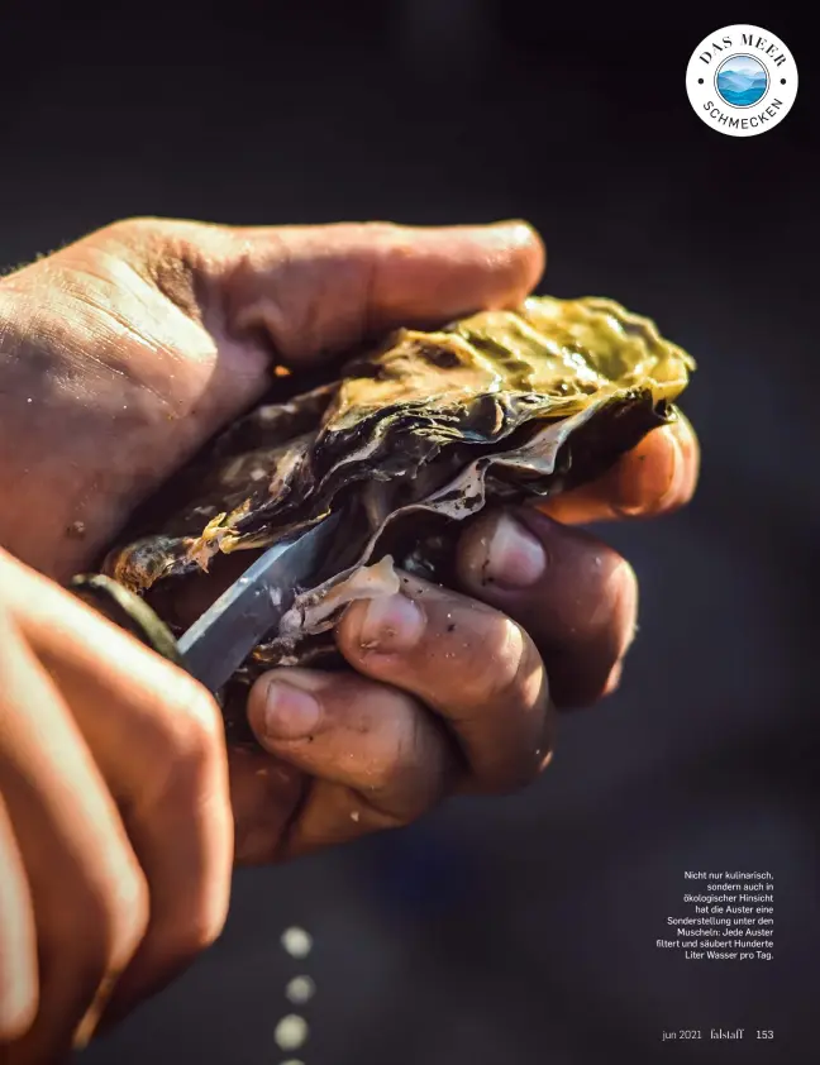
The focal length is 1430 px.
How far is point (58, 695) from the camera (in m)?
0.203
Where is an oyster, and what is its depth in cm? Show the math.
Pixel: (403, 458)
Opposite edges: (124, 584), (661, 337)
Span in pixels = √((661 − 124)² + (584 − 337)²) = 591 px
True span ≈ 10.2 cm
Depth = focal length × true span / span in pixels = 1430 × 10.2 / 591 = 24.7 cm
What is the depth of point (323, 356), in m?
0.287
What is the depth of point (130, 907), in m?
0.210
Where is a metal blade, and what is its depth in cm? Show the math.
Pixel: (252, 606)
Opposite edges: (191, 672), (337, 514)
Span in pixels = √((337 − 191)² + (672 − 514)²) = 215 px
True span ≈ 3.5 cm
Depth = focal length × true span / span in pixels = 1430 × 3.5 / 215 = 23.3 cm
